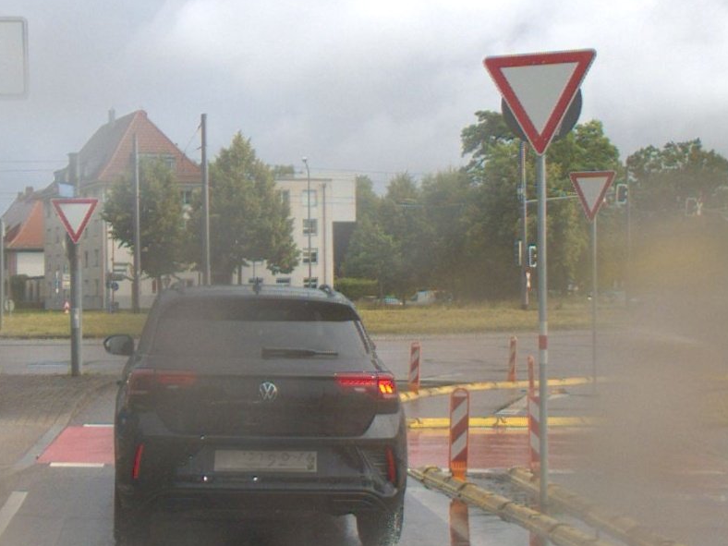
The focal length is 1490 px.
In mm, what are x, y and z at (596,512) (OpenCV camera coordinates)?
(1573, 1556, 10434)

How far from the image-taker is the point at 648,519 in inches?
407

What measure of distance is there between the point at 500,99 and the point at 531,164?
541mm

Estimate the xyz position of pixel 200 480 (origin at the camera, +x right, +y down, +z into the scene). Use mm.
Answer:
(-907, 1102, 8243)

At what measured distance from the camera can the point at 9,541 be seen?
8812mm

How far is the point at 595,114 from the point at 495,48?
2.94ft

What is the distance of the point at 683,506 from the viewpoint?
1200 centimetres

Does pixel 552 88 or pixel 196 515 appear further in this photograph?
pixel 552 88

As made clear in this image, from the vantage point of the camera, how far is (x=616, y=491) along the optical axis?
11594 mm

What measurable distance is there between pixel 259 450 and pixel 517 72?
4.30 metres

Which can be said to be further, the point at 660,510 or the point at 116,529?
the point at 660,510

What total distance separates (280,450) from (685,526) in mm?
3212

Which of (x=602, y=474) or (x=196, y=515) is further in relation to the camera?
(x=602, y=474)

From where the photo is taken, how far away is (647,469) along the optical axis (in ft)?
44.9

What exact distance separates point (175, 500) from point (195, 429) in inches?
15.7

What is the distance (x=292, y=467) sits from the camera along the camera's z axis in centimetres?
828

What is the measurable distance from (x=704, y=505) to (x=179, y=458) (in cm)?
470

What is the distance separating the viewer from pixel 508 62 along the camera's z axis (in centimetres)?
1146

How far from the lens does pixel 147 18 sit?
15123 mm

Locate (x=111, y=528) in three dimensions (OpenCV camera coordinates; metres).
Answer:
(-1.41, 1.37, 8.28)

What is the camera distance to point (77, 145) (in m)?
15.1
